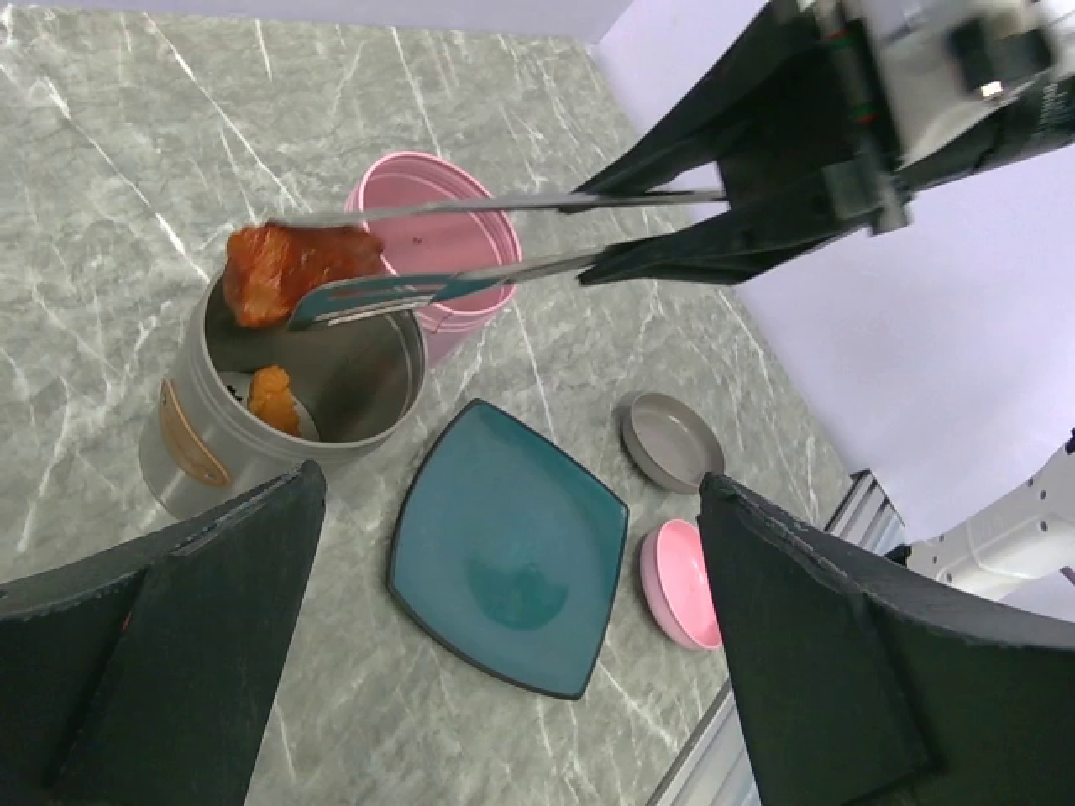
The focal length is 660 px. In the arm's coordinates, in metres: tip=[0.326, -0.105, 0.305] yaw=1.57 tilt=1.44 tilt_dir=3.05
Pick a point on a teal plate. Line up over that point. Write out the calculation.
Teal plate: pixel (509, 529)
Going straight down, the gripper lands at: (221, 659)
Gap right in the image ≈ 0.176 m
Gap up in the image ≈ 0.109 m
Image right, in the arm's axes = (cos(yaw), sin(yaw)) = (cos(1.57), sin(1.57)) = (0.001, 1.000)
Image up, in the arm's axes = (-sin(yaw), cos(yaw)) = (-1.000, 0.001)
Move = gap right · image right + gap up · image up = 0.176 · (0.001, 1.000) + 0.109 · (-1.000, 0.001) = (-0.109, 0.176) m
New position = tip + move = (0.326, -0.105) + (-0.109, 0.176) = (0.217, 0.071) m
Length of the move = √((-0.109)² + 0.176²) = 0.207 m
Already lined up (within 0.02 m)? 0.207 ≥ 0.02, so no
